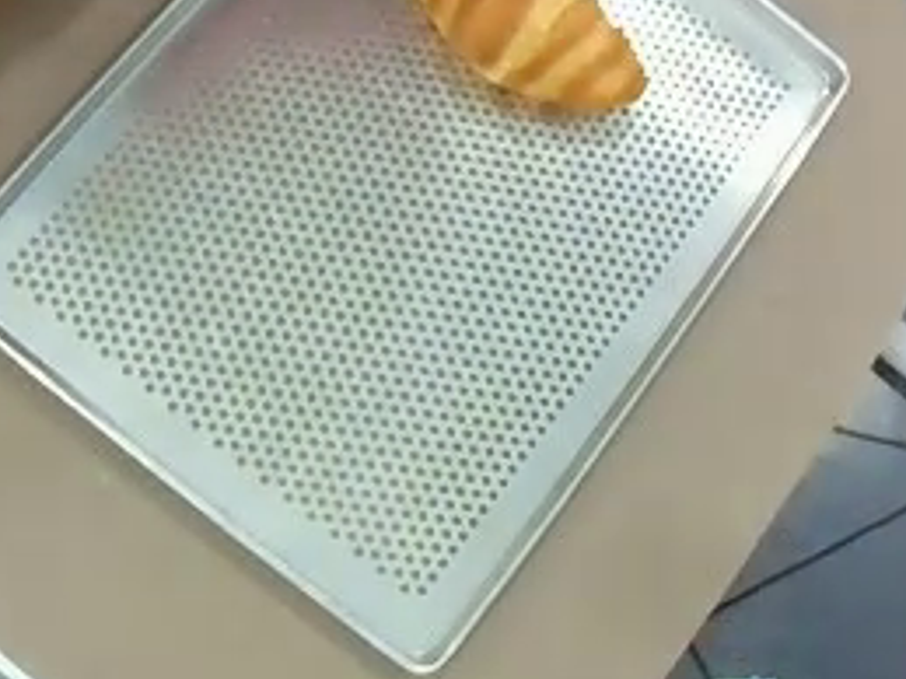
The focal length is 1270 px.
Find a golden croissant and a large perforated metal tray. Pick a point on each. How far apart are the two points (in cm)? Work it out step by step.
Golden croissant: pixel (508, 12), depth ≈ 60.8 cm
Large perforated metal tray: pixel (362, 299), depth ≈ 61.7 cm
Difference across the image ≈ 15.9 cm
Depth difference = 61.7 - 60.8 = 0.9 cm
Total distance = sqrt(difference across the image^2 + depth difference^2) = sqrt(15.9^2 + 0.9^2) = 15.9 cm
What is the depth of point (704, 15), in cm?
66.9
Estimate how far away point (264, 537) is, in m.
0.587
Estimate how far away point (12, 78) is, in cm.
62.3
